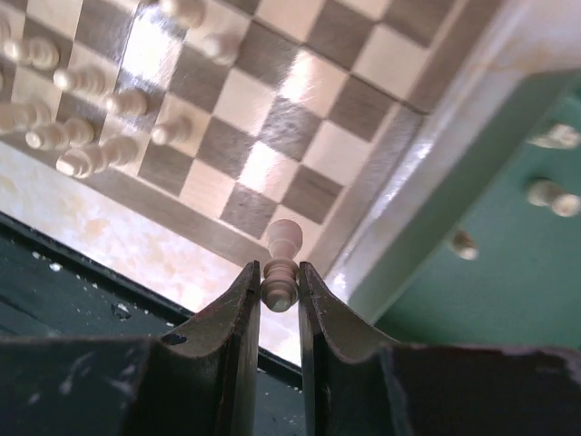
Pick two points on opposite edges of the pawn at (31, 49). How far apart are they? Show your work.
True span ≈ 1.5 cm
Endpoints: (31, 38), (31, 64)
Span in the image = 64 - 38 = 26 px
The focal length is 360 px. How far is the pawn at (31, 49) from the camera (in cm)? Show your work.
Depth = focal length × true span / span in the image = 360 × 1.5 / 26 = 20.8 cm
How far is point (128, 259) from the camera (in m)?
0.29
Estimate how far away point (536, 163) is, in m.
0.23
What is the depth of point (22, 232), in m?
0.29
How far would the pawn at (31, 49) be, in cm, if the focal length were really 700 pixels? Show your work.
Depth = focal length × true span / span in the image = 700 × 1.5 / 26 = 40.4 cm
